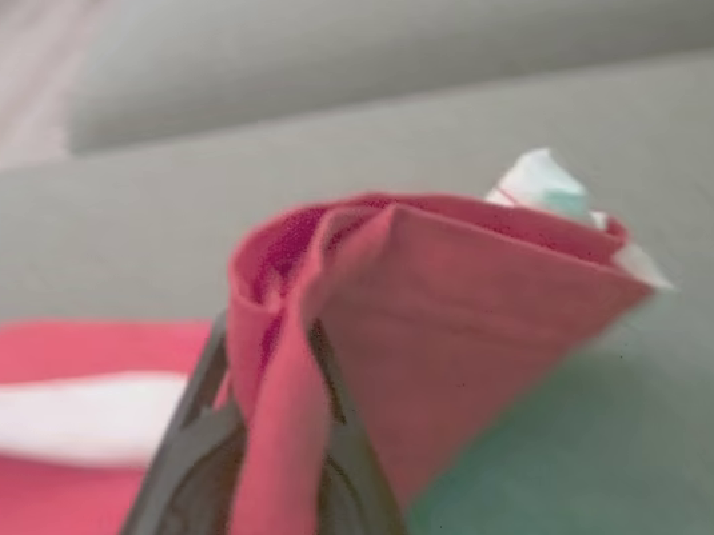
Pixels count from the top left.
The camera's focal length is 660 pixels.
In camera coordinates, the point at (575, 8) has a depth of 427 millimeters.
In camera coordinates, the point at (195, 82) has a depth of 462 millimeters.
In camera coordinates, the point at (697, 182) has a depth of 224 millimeters.
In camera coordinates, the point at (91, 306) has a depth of 218 millimeters.
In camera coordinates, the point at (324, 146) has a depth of 281 millimeters.
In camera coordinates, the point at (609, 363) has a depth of 174 millimeters.
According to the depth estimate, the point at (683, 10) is 424 millimeters from the camera.
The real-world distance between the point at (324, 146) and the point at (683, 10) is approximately 272 millimeters.
